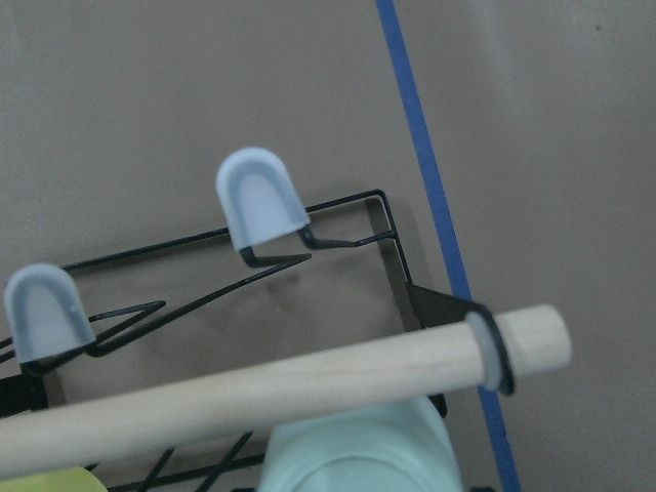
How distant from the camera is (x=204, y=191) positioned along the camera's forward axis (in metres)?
0.288

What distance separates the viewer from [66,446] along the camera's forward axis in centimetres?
9.7

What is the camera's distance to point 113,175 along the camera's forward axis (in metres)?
0.291

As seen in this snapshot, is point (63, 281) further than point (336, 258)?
No

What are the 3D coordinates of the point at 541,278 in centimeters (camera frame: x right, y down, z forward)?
(12.3, 1.7, 27.5)

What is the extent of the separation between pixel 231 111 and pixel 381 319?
0.507 ft

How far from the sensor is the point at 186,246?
11.22 inches

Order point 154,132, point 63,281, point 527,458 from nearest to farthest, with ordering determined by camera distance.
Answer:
1. point 63,281
2. point 527,458
3. point 154,132

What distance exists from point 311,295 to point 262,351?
0.043 meters

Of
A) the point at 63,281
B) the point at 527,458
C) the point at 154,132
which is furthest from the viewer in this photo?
the point at 154,132

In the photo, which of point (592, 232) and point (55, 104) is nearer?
point (592, 232)

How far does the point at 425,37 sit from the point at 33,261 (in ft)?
0.901

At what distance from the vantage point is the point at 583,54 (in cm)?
28.2

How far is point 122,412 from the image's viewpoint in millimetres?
98

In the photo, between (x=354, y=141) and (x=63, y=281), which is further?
(x=354, y=141)

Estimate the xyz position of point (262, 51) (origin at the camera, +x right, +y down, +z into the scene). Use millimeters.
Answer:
(-40, -121, 292)

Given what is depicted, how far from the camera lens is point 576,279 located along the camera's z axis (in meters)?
0.274

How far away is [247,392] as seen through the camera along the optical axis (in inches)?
3.79

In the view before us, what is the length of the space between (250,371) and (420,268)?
0.192 metres

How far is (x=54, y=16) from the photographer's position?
0.300 metres

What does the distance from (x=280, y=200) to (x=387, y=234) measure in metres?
0.163

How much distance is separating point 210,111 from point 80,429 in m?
0.230

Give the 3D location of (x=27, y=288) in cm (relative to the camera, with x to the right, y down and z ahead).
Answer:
(-7.4, 1.0, 11.6)
